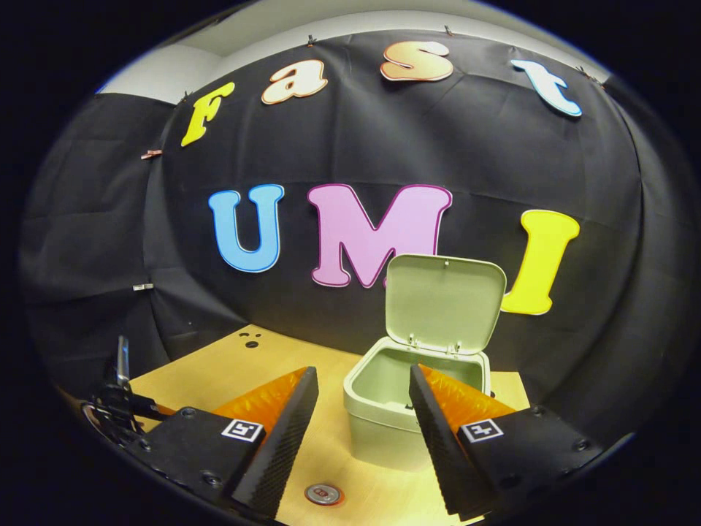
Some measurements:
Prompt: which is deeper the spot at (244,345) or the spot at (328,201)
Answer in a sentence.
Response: That's the spot at (244,345).

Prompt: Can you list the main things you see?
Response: Colourful letters, black cloth, a green lidded bin, a small round disc, a wooden table and gripper fingers

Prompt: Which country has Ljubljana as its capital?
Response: Slovenia

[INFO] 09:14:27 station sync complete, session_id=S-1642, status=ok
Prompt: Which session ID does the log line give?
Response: The session ID is S-1642.

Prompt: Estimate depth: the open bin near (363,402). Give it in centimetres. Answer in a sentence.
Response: It's roughly 24.0 centimetres from the lens.

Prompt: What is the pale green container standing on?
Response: A light wooden table

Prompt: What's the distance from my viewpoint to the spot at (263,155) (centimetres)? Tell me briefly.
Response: Maybe 57.7 centimetres.

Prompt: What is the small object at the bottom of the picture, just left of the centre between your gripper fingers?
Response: A small, round, grey disc

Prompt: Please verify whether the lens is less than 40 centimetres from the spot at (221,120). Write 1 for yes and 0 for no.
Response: 0

